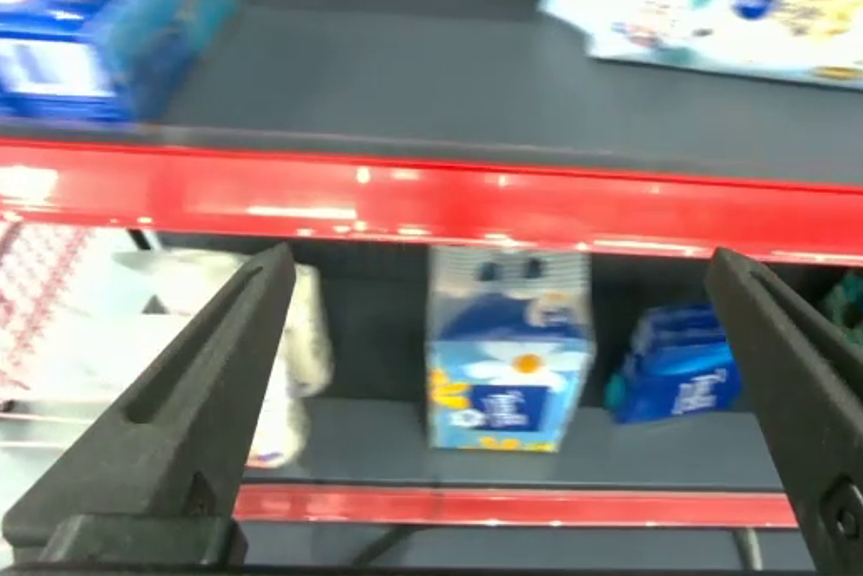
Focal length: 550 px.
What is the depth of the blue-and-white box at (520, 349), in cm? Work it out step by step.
Actual size ≈ 14.1 cm
Opposite edges: (428, 346), (593, 352)
Size in the image = √((593 - 428)² + (352 - 346)²) = 165 px
Depth = focal length · actual size / size in the image = 550 · 14.1 / 165 = 47.0 cm
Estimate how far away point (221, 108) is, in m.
0.276
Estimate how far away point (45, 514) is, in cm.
6.5
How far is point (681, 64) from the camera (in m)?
0.324
